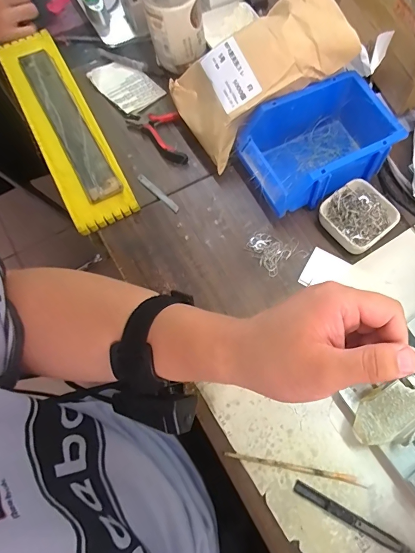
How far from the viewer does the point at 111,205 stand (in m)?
0.499

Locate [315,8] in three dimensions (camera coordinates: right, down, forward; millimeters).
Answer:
(130, -310, 417)

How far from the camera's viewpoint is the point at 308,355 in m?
0.219

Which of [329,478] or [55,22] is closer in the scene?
[329,478]

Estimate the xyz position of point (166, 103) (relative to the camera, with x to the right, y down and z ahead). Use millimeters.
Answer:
(-51, -256, 571)

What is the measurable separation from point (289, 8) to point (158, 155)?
24.1 cm

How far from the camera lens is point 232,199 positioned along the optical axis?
19.32 inches

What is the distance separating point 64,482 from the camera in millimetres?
322

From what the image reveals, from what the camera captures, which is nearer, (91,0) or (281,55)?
(281,55)

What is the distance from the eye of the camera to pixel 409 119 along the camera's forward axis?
0.509 m

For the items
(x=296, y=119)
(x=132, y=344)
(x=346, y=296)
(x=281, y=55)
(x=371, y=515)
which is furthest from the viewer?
(x=296, y=119)

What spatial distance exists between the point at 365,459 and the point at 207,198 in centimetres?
36.9

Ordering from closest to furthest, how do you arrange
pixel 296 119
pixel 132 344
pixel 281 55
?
1. pixel 132 344
2. pixel 281 55
3. pixel 296 119

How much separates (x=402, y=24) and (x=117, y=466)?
614 millimetres

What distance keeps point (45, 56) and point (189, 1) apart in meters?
0.241

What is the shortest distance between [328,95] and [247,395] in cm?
39.2

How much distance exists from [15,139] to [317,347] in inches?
29.20

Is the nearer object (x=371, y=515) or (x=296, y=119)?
(x=371, y=515)

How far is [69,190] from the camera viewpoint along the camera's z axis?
19.83 inches

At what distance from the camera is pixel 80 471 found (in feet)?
1.128

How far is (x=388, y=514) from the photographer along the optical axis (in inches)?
13.28

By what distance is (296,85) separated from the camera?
0.446 meters

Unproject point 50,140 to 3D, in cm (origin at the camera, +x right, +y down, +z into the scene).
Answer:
(-20.3, -18.4, 55.0)
